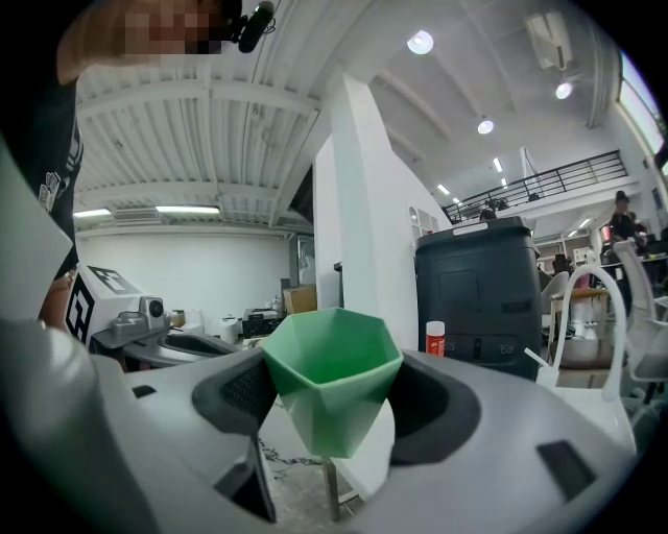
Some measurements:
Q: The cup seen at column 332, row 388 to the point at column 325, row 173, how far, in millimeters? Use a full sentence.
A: The direct distance between the cup seen at column 332, row 388 and the point at column 325, row 173 works out to 1914 mm.
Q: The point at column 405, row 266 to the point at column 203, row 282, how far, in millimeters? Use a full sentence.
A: The direct distance between the point at column 405, row 266 and the point at column 203, row 282 works out to 4113 mm.
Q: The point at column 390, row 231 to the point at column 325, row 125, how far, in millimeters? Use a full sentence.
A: The direct distance between the point at column 390, row 231 and the point at column 325, row 125 works out to 1407 mm.
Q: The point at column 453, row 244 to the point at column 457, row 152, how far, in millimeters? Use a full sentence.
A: The direct distance between the point at column 453, row 244 and the point at column 457, row 152 works out to 6431 mm.
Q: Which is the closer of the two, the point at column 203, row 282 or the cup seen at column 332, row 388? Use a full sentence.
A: Looking at the point at column 203, row 282 and the cup seen at column 332, row 388, the camera sits closer to the cup seen at column 332, row 388.
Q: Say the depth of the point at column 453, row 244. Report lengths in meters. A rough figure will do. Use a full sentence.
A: The point at column 453, row 244 has a depth from the camera of 0.54 m.
